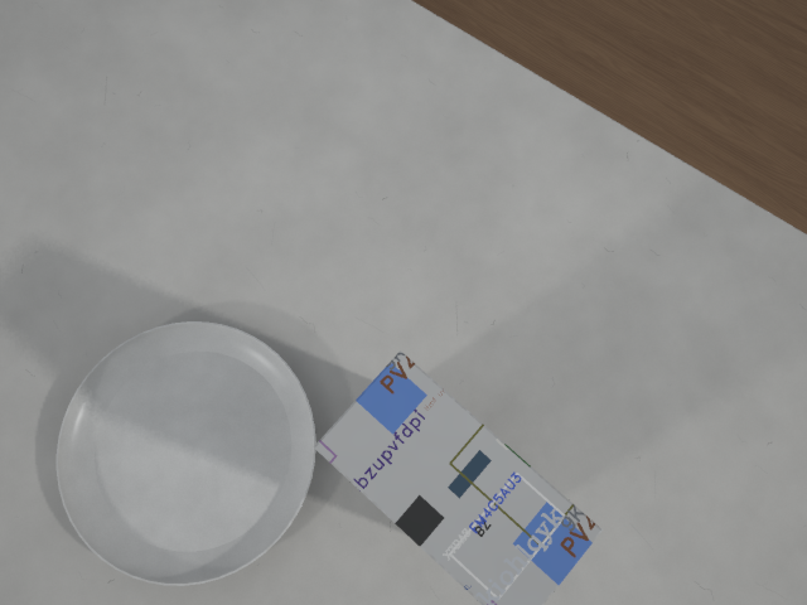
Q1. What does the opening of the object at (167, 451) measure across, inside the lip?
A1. 16 cm

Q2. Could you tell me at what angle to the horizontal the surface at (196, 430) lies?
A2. 0 deg

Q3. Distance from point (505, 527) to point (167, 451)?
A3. 26 cm

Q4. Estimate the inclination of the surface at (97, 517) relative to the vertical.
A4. 64 deg

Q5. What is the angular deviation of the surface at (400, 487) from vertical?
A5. 90 deg

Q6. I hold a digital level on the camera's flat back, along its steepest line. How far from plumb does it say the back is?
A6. 78 deg

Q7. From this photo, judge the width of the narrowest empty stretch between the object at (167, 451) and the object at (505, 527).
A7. 2 cm

